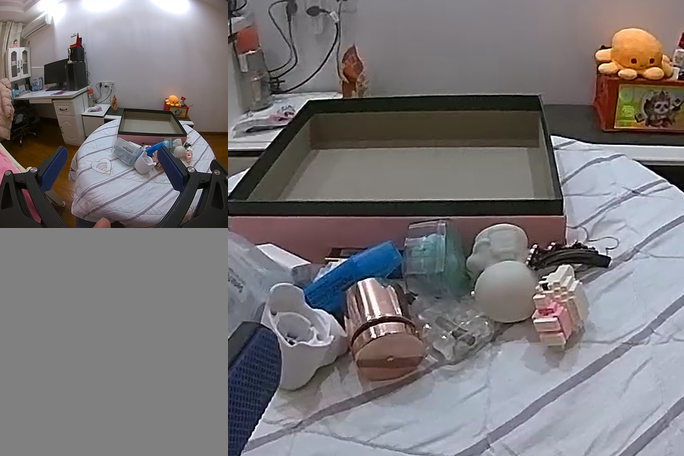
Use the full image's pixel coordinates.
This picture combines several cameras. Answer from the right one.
- the teal jar located at x=434, y=260 width (cm): 4.3
- farther item, the round table located at x=499, y=454 vs the rose-gold cylinder located at x=380, y=330: rose-gold cylinder
